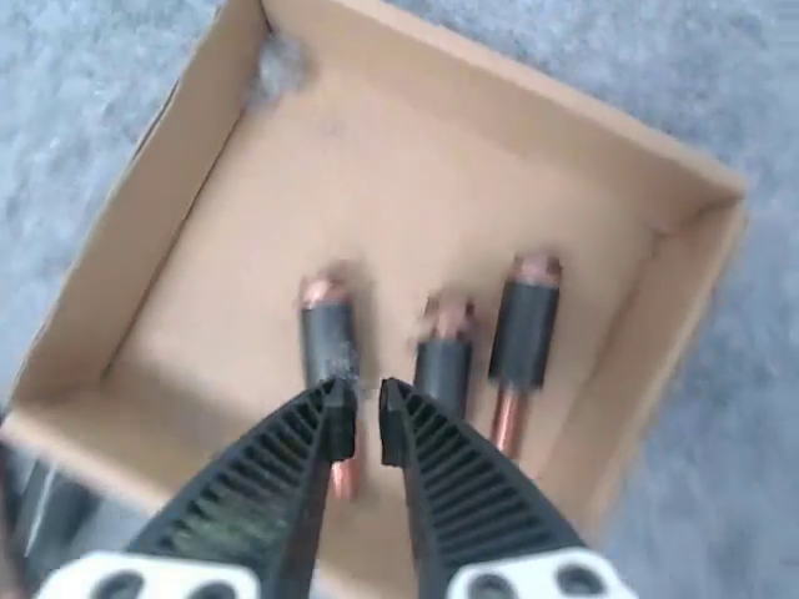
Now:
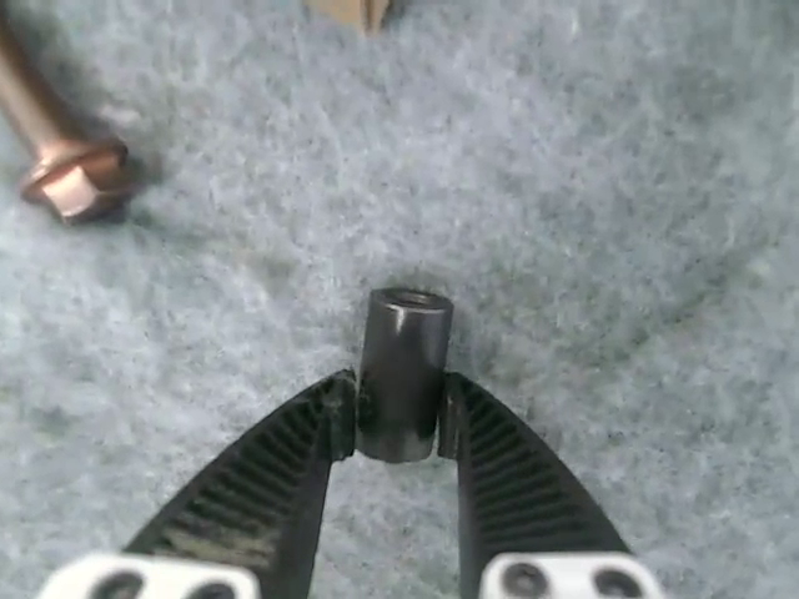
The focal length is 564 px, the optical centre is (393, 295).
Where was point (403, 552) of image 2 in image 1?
out of view
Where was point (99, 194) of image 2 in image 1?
out of view
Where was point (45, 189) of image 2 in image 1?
out of view
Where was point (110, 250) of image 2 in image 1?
out of view
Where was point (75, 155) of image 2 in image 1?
out of view
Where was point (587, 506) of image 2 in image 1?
on the gripper
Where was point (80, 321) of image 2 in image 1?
out of view
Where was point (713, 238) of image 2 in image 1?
out of view
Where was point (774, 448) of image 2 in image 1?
out of view
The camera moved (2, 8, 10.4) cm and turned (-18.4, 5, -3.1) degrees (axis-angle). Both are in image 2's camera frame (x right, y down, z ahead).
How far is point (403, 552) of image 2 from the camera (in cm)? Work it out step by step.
Same point in image 1: out of view, so can't triangulate
Depth by eye ≈ 14.1 cm
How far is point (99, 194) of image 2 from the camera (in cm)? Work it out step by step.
Same point in image 1: out of view, so can't triangulate
Depth by eye ≈ 10.6 cm
